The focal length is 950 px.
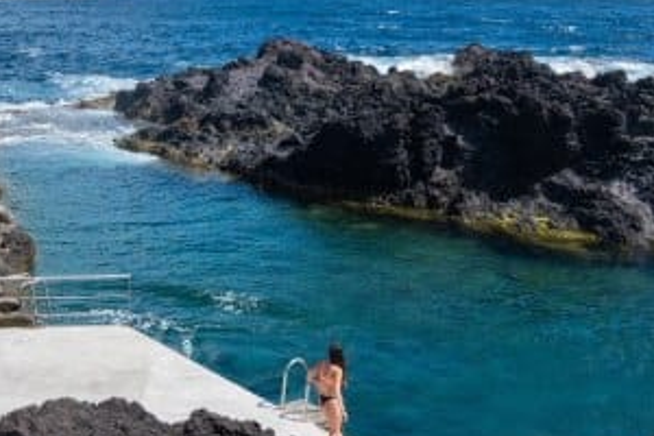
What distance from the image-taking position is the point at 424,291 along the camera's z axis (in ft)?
73.4

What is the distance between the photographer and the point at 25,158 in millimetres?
33478

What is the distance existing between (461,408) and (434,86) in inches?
991

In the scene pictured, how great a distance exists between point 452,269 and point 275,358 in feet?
26.3

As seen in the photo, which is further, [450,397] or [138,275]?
[138,275]

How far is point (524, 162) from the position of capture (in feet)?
100

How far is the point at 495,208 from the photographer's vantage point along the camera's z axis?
2941 centimetres

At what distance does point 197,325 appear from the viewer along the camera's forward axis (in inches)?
746

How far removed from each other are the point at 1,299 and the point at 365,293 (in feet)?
29.0

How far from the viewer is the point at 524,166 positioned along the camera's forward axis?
1199 inches

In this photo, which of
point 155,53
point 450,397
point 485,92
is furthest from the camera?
point 155,53

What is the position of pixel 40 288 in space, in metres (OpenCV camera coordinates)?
(-5.99, 1.48, 19.26)

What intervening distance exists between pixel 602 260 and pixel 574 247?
3.84 ft

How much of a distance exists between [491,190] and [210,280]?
11.3 m

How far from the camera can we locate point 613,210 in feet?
92.8

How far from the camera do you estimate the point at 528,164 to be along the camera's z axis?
3045cm

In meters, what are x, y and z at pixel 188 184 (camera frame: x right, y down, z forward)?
(-4.71, -1.15, 32.01)

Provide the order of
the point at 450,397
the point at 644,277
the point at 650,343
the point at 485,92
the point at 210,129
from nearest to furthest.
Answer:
the point at 450,397 < the point at 650,343 < the point at 644,277 < the point at 485,92 < the point at 210,129

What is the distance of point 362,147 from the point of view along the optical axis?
3126 centimetres

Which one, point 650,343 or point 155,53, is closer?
point 650,343

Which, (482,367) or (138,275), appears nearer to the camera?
(482,367)

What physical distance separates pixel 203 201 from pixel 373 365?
1350 centimetres

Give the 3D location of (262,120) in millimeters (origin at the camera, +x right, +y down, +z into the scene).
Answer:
(-2624, -3864, 38184)
